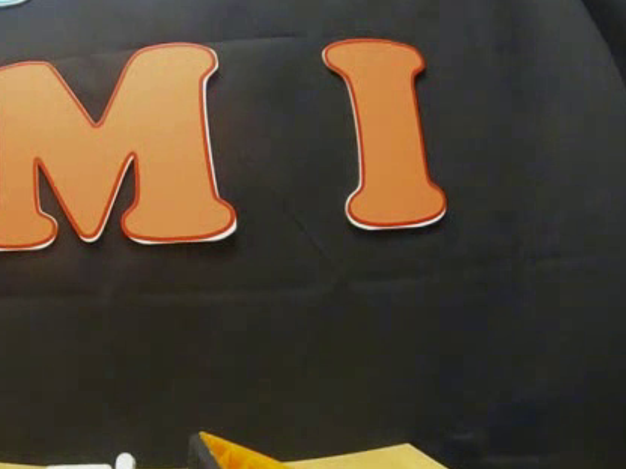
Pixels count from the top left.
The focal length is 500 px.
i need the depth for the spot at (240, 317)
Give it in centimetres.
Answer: It's about 63.9 centimetres away.
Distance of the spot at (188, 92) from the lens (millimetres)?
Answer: Its depth is about 645 millimetres.
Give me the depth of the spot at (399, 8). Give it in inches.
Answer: That's 29.2 inches.
